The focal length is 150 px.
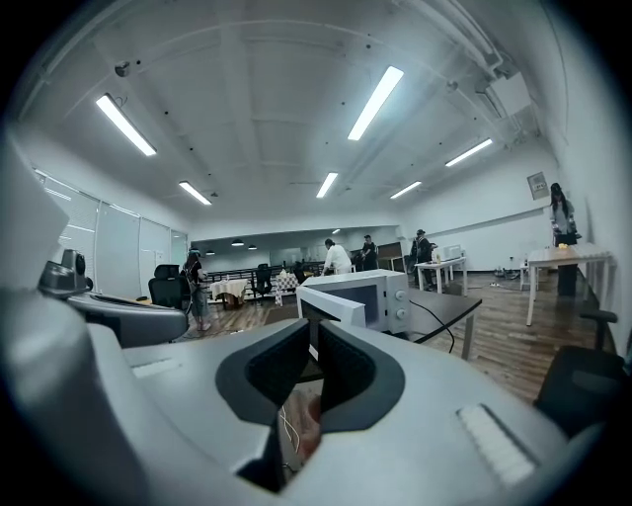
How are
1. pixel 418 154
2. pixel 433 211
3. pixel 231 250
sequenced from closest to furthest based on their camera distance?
pixel 418 154
pixel 433 211
pixel 231 250

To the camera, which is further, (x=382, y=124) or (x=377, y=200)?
(x=377, y=200)

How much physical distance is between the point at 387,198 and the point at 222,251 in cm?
667.7

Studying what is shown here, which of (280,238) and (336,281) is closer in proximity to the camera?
(336,281)

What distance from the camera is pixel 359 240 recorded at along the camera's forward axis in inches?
222.69

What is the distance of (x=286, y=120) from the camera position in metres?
2.27

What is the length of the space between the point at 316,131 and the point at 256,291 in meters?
4.30

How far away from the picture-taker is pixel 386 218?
210.25 inches

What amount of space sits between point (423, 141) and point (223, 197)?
19.846 feet

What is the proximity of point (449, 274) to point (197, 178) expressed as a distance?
25.290 feet

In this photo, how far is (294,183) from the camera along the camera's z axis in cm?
425.0

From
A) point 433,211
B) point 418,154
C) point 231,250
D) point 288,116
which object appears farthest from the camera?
point 231,250

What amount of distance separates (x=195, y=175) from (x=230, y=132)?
6.210 feet

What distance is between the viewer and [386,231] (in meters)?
5.59

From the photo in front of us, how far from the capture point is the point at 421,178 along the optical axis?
4093 millimetres

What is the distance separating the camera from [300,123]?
7.787 feet

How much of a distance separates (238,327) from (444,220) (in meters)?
6.19

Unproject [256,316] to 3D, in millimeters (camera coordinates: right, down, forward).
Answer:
(-1317, 1443, 2934)

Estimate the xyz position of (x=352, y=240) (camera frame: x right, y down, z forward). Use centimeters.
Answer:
(133.8, -35.9, 564.8)

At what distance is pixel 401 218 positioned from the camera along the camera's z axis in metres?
5.39

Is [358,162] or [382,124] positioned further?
[358,162]

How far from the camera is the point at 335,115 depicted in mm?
2223

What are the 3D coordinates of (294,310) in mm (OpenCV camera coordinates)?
(-172, 464, 1084)
